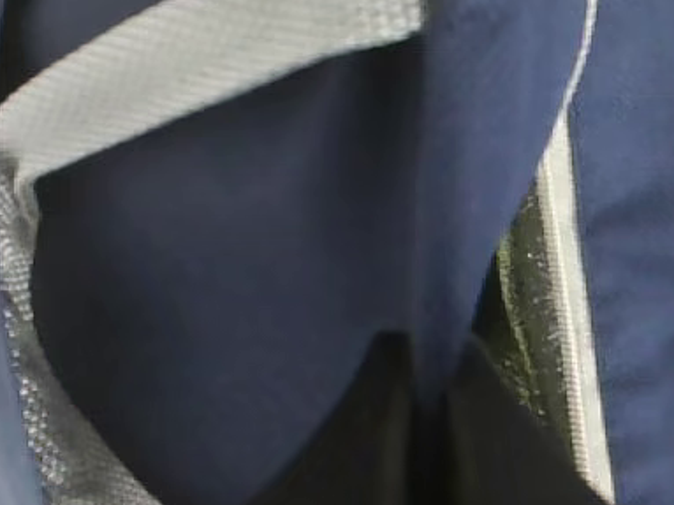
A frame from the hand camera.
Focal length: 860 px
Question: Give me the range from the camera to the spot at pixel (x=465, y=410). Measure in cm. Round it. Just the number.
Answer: 10

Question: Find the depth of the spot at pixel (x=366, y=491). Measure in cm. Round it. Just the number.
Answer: 8

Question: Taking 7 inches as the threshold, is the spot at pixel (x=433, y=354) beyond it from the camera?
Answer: No

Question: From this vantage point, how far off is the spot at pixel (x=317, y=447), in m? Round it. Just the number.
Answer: 0.09

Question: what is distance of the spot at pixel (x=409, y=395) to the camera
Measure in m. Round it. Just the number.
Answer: 0.10

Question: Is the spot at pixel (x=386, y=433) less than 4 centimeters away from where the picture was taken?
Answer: No

